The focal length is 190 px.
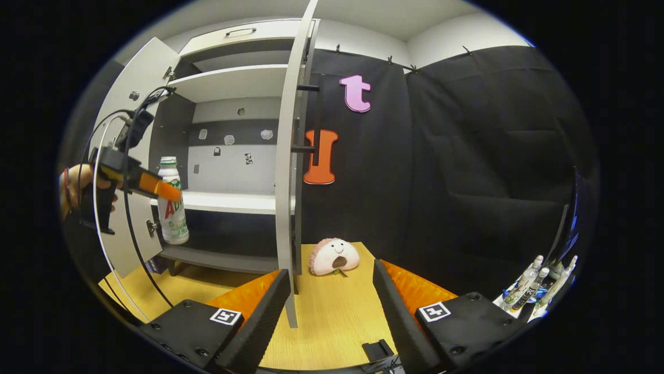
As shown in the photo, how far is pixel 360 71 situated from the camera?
92.5 cm

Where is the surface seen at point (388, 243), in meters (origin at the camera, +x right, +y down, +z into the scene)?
(0.344, 0.388, 1.026)

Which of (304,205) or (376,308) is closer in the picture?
(376,308)

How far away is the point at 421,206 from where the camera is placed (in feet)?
3.162

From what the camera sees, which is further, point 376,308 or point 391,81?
point 391,81

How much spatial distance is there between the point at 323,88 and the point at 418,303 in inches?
42.02

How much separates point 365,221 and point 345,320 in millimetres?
633

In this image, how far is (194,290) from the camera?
0.416 metres

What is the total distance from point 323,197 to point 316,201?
4.4cm

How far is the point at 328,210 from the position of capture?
940mm

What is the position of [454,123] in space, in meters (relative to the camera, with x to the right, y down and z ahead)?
(0.676, -0.396, 0.779)

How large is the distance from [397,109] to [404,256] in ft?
3.435

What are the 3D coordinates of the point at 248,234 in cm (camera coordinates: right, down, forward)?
(-36.1, 23.2, 70.7)

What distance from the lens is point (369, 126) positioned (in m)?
0.949

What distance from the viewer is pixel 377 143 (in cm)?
96.4

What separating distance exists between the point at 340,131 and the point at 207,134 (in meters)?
0.648

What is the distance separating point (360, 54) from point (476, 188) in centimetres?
117.0

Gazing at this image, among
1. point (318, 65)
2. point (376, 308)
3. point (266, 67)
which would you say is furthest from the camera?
point (318, 65)

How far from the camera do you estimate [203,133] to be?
1.959 ft

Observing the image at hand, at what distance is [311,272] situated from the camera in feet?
2.179

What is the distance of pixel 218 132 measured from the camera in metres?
0.617

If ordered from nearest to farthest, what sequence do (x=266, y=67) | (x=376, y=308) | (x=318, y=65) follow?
(x=266, y=67), (x=376, y=308), (x=318, y=65)

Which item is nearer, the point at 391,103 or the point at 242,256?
the point at 242,256
